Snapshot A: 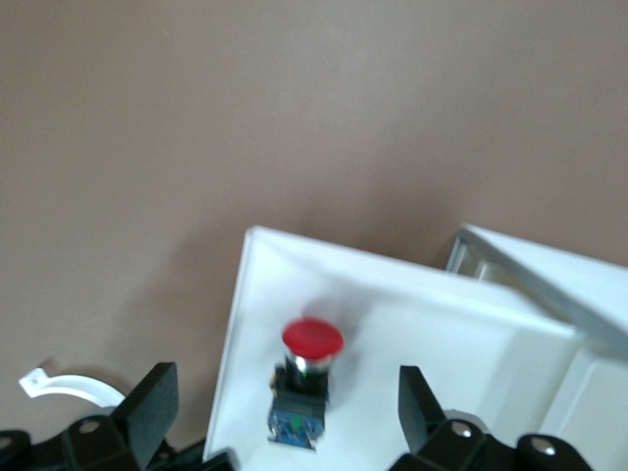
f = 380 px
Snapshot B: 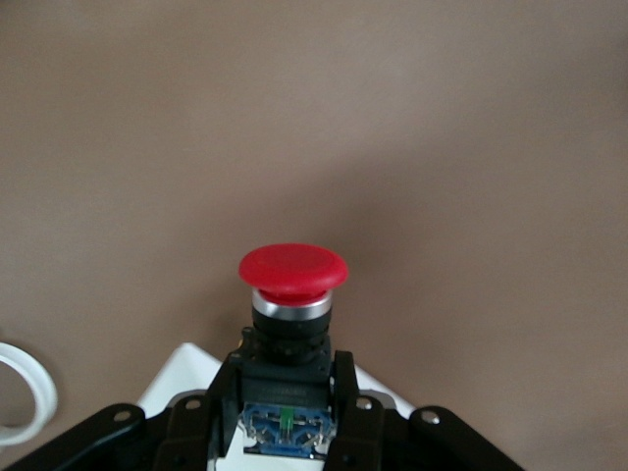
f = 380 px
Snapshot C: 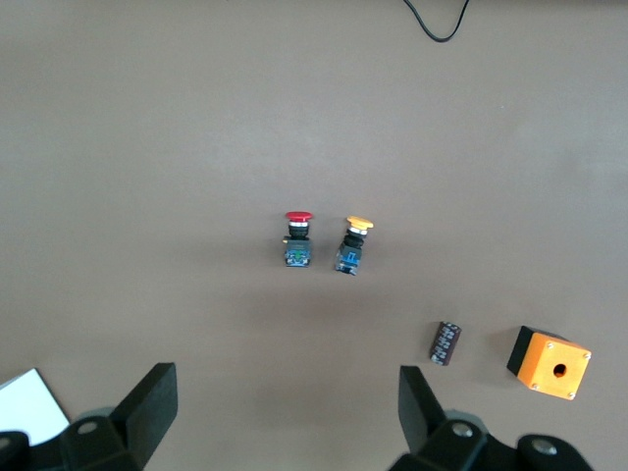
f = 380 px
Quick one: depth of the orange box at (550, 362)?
Estimated at 54.8cm.
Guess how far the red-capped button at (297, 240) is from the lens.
I'd estimate 54.3cm.
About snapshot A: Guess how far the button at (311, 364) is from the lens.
About 23.2cm.
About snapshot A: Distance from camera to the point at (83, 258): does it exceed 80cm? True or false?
False.
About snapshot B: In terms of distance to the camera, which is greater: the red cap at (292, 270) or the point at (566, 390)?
Looks like the point at (566, 390).
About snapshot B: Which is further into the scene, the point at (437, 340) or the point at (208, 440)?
The point at (437, 340), I'd say.
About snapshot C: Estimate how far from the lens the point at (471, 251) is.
The camera is 58.5cm from the point at (471, 251).
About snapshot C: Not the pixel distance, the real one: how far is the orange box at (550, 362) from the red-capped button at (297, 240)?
Roughly 40.9cm.
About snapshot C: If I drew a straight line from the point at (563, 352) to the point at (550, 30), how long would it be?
It's about 46.8cm.
